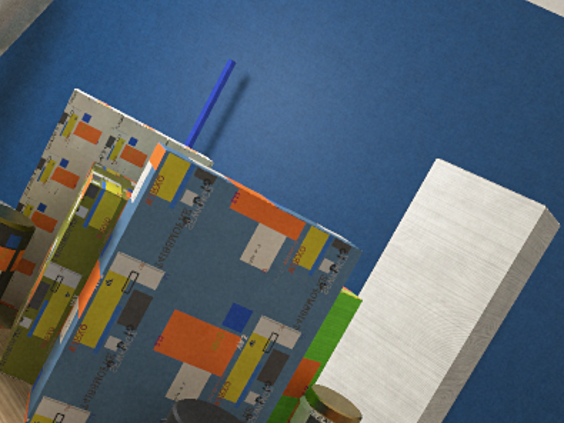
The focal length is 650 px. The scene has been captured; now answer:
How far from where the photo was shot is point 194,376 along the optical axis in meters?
0.598

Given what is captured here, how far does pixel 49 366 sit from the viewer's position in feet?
1.897

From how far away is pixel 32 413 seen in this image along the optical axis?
559 millimetres

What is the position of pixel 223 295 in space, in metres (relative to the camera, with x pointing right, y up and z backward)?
(-0.054, -0.077, -0.588)

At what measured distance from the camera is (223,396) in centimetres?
61.1

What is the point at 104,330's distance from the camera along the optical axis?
0.562 meters

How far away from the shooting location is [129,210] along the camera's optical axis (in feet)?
1.871

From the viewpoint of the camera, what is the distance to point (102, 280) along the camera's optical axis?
0.551m

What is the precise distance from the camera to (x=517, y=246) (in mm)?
1679

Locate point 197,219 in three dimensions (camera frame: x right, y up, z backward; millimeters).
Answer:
(-74, -7, -565)

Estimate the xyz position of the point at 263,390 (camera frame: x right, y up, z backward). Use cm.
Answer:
(-1.8, -17.4, -62.2)

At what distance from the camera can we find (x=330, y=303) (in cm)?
62.2
